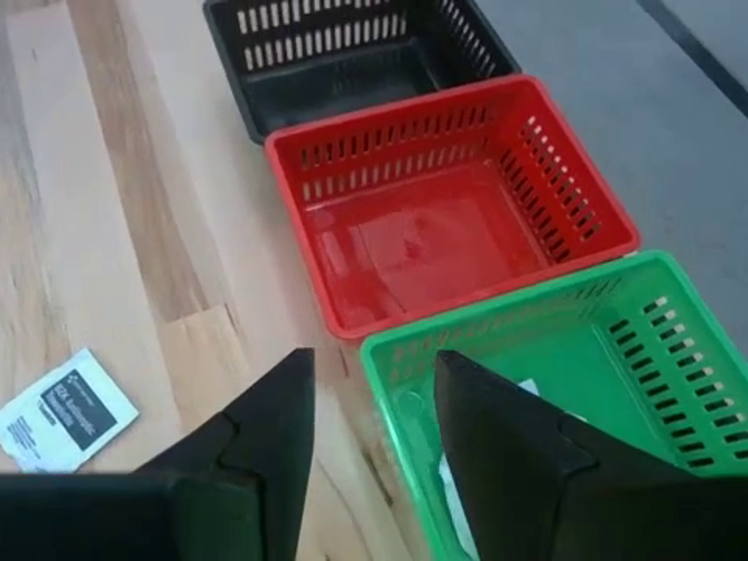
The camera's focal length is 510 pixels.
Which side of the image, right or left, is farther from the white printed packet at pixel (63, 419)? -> Right.
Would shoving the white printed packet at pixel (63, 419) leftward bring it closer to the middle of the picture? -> No.
